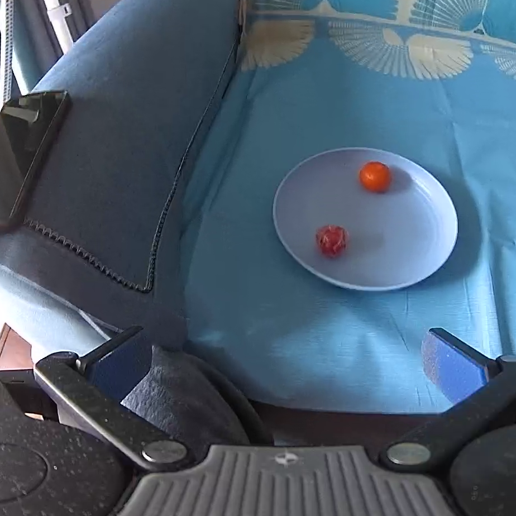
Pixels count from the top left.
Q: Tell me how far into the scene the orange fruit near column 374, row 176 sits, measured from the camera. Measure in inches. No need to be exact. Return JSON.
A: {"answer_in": 18}
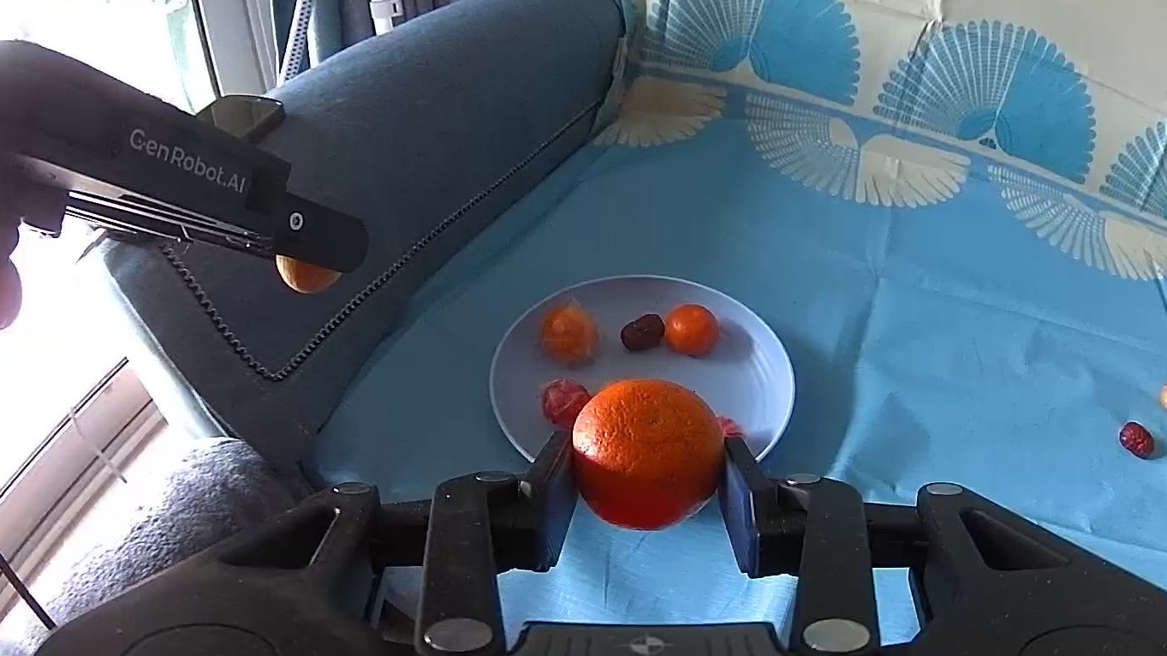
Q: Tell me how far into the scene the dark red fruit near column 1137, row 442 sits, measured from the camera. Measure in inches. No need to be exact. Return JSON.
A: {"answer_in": 14}
